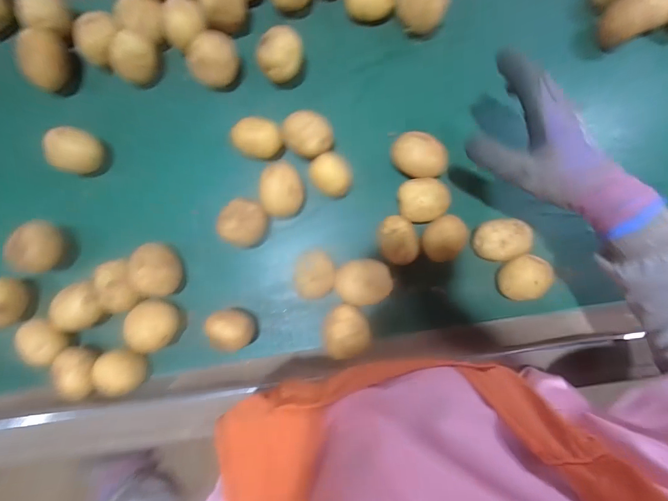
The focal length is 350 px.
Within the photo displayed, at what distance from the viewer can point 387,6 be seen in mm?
417

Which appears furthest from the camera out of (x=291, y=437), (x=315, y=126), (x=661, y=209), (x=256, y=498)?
(x=315, y=126)

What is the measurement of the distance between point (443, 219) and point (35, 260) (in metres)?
0.45

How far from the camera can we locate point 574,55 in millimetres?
433

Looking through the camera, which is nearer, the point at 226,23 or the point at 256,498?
the point at 256,498

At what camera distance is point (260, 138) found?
400mm

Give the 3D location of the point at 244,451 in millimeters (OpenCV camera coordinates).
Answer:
(-57, 128, 221)

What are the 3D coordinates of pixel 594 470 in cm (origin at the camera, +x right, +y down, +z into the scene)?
(12.6, 10.6, 16.8)

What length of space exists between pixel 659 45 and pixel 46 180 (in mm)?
781

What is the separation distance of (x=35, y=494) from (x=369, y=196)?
1.80 meters

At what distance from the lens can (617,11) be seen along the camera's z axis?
1.322ft

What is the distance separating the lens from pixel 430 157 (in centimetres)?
38.8

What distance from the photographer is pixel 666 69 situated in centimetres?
42.8

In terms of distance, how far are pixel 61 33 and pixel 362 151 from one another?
1.273 feet

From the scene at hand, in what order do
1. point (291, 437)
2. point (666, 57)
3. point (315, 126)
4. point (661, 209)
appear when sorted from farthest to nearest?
1. point (666, 57)
2. point (315, 126)
3. point (661, 209)
4. point (291, 437)

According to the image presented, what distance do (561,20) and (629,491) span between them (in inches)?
19.43

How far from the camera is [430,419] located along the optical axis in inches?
8.52

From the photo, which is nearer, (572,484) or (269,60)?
(572,484)

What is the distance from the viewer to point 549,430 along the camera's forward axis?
7.98 inches

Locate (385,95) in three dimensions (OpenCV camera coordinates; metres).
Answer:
(0.065, -0.198, 0.442)

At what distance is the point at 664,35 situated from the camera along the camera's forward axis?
0.43 m

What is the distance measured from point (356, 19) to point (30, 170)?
1.479 feet
